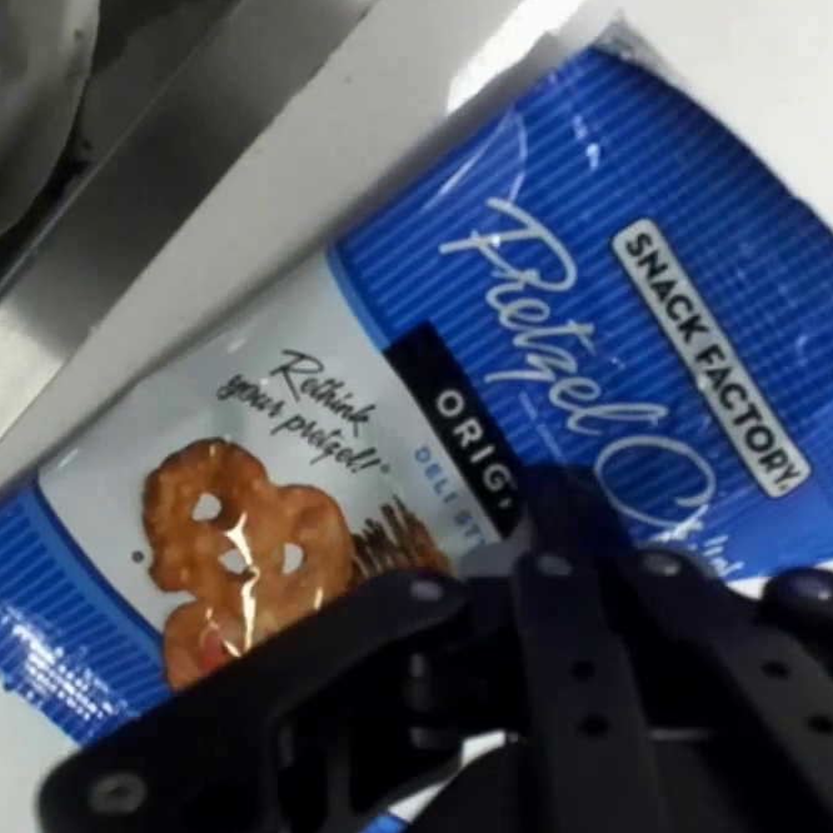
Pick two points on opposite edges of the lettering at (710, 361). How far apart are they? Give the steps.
Physical span ≈ 5.6 cm
Edges: (625, 228), (792, 489)
Span in the image = √((792 − 625)² + (489 − 228)²) = 310 px
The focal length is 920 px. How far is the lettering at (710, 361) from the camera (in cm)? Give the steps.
Depth = focal length × physical span / span in the image = 920 × 5.6 / 310 = 16.6 cm
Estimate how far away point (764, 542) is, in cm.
16.9
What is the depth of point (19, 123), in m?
0.32
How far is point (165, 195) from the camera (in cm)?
17.2
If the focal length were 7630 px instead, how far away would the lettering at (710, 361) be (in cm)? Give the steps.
Depth = focal length × physical span / span in the image = 7630 × 5.6 / 310 = 137.8 cm
